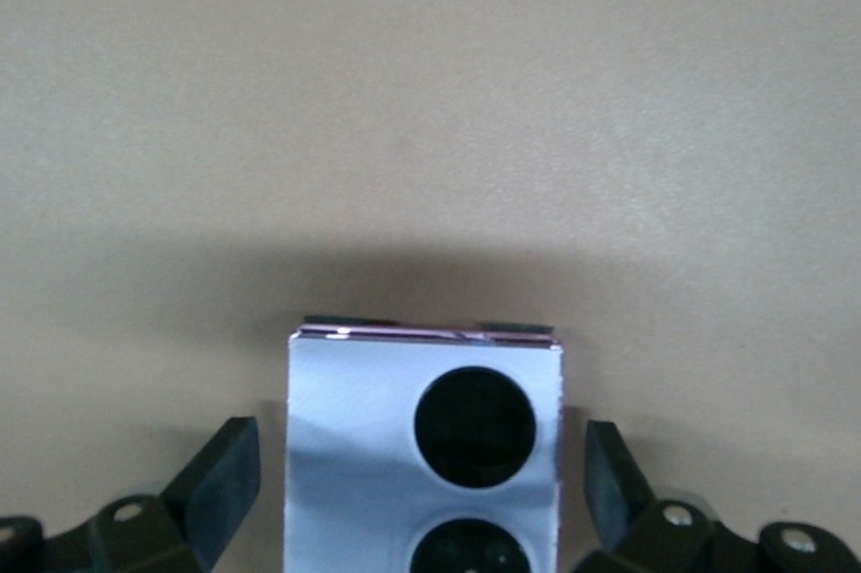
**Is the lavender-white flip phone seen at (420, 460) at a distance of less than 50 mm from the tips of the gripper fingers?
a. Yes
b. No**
a

